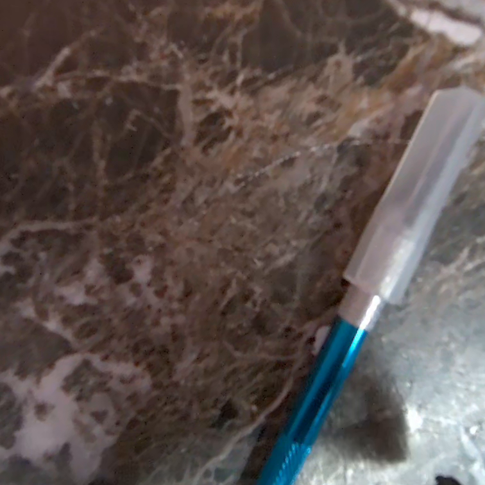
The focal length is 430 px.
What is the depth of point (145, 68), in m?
0.09
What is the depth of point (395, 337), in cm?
10.1
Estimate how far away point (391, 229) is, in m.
0.09
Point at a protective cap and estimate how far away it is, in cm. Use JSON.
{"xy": [391, 246], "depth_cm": 8.6}
